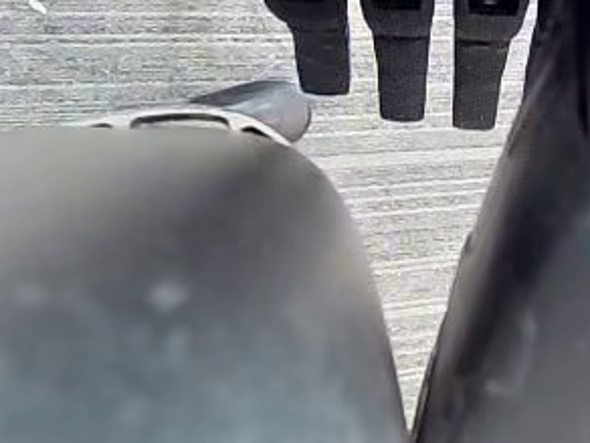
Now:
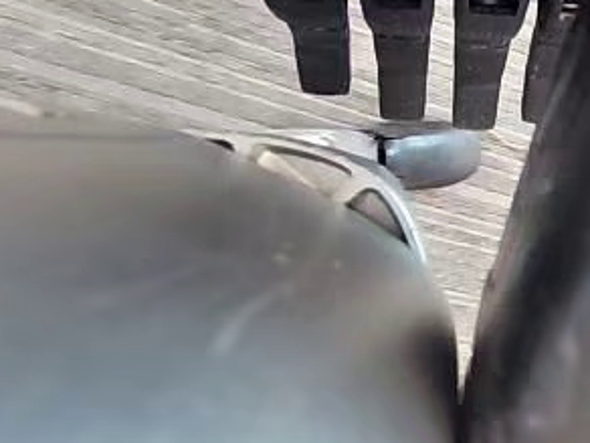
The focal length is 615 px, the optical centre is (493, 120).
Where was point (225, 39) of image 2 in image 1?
hidden
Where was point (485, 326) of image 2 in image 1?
on the gripper
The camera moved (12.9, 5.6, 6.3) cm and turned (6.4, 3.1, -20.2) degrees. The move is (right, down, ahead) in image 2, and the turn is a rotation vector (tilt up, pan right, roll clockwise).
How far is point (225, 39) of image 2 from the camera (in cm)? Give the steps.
Match in image 1: hidden, so can't triangulate
Estimated depth ≈ 59.1 cm
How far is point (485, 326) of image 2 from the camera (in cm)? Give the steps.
Match in image 1: it moves with the camera, so can't triangulate
Estimated depth ≈ 7.8 cm
